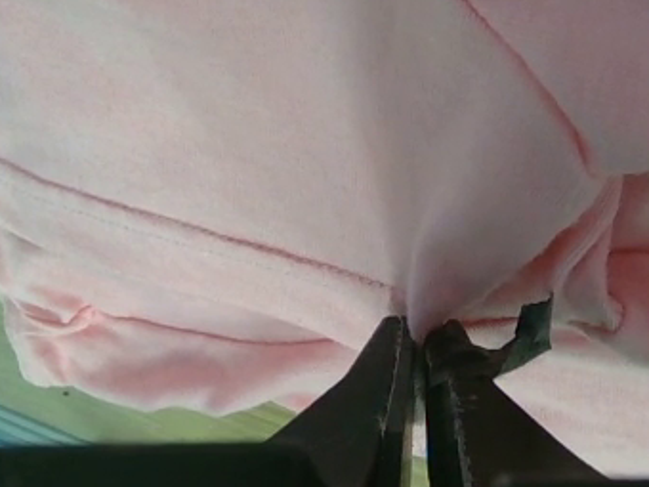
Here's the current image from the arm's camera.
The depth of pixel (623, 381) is 136 millimeters.
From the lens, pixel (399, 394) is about 102 millimeters away.
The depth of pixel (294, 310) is 168 millimeters.
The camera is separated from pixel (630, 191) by 102 millimeters.
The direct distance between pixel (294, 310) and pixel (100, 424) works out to 262 millimeters.
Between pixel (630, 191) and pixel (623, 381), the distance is 50 millimeters.
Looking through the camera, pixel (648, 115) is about 89 millimeters away.
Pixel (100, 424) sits 396 millimeters from the camera.
